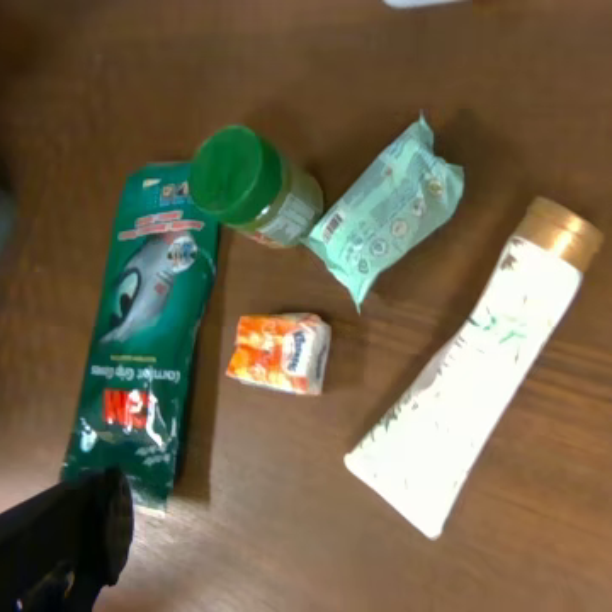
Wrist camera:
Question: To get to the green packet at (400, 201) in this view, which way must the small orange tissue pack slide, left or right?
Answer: Right

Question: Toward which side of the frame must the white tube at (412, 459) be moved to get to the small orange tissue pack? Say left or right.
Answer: Left

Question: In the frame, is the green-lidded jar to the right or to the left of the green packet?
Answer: Left

